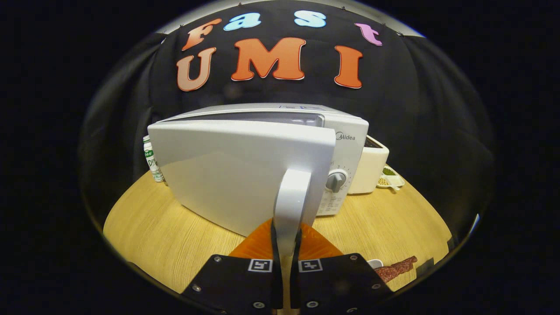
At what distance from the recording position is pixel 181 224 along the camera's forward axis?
25.6 centimetres

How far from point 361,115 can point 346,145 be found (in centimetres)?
58.8

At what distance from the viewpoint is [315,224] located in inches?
11.16

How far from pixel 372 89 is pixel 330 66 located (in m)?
0.260

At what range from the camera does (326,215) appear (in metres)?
0.306

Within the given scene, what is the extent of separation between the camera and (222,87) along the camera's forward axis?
0.578 m

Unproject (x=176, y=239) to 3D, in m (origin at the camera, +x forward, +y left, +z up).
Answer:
(0.214, 0.252, -0.205)

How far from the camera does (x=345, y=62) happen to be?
0.486 meters

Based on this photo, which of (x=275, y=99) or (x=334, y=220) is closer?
(x=334, y=220)

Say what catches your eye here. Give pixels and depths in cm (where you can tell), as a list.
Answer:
- table (175, 236): 22.0 cm
- microwave (262, 170)

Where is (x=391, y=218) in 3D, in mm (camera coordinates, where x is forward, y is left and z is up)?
(271, -282, -165)

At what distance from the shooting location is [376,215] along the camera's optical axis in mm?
291

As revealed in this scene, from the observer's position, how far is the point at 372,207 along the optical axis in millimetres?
316

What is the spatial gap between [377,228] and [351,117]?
0.290 meters

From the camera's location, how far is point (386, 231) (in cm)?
23.9

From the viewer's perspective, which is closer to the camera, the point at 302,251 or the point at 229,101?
the point at 302,251

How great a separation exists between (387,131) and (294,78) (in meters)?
0.614

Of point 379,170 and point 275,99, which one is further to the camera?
point 275,99
